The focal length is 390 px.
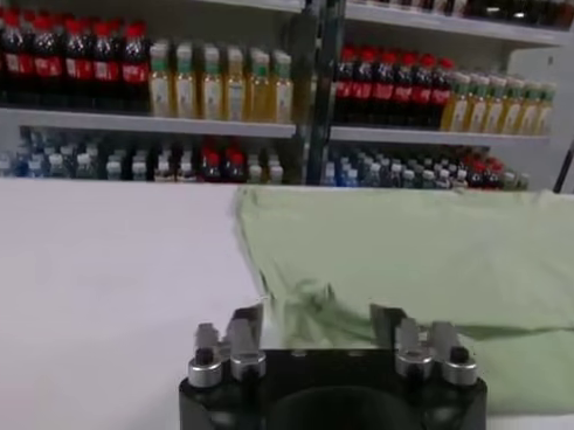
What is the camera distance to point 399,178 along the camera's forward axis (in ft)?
4.417

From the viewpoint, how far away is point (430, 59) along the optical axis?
4.104ft

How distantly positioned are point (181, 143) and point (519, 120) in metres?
1.219

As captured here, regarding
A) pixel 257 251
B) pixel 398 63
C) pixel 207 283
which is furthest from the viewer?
pixel 398 63

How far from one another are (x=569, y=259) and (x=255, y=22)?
1.241m

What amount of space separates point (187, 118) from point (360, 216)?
2.740ft

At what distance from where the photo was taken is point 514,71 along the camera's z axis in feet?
5.187

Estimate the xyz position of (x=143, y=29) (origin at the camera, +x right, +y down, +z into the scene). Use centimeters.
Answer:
(-41.5, -53.4, 112.6)

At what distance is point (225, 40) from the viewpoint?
1350mm

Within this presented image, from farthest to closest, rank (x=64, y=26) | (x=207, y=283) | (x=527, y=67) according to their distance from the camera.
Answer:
(x=527, y=67) → (x=64, y=26) → (x=207, y=283)

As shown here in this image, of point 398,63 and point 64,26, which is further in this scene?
point 398,63

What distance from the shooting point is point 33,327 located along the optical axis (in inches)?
10.33

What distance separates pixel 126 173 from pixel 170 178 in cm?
14.8

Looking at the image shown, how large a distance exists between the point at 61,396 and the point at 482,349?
283mm

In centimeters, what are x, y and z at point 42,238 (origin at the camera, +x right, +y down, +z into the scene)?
(-22.6, 2.2, 35.9)

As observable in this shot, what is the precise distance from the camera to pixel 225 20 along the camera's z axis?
1.329m

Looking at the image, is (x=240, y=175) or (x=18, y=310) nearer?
(x=18, y=310)

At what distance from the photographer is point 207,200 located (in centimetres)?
47.1

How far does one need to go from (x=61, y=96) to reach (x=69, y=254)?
93.0 cm

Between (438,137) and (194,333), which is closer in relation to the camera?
(194,333)

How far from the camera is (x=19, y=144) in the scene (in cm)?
124.2

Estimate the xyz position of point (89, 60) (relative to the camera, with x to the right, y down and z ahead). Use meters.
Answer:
(-0.534, -0.418, 1.054)

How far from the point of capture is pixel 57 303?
0.286 meters
